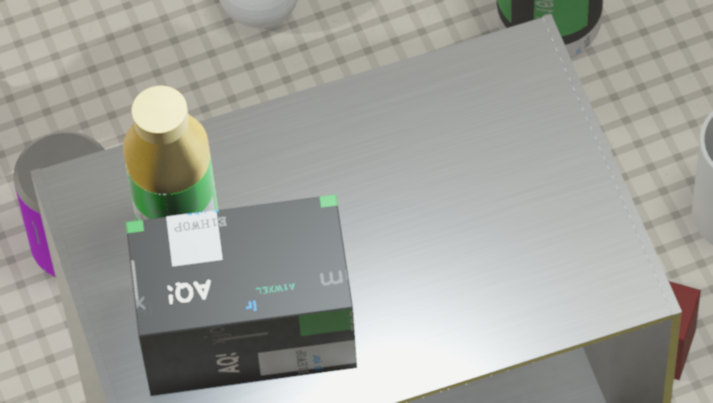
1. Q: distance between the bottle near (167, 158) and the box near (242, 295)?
0.09 m
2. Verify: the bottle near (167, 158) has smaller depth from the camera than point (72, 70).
yes
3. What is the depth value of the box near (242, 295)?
1.78 m
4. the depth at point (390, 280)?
1.87 m
